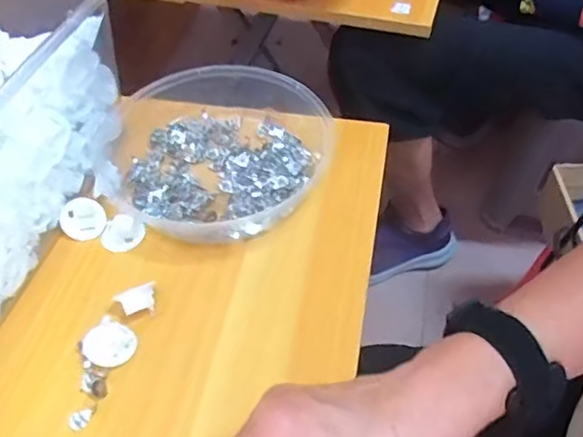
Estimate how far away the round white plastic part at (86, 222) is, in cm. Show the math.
Edge pixels: (58, 219), (107, 219)
Actual size ~ 3.9 cm
Apparent size = 107 - 58 = 49 px
Focal length ~ 570 px
Distance from the camera = focal length * actual size / apparent size = 570 * 3.9 / 49 = 45.4 cm
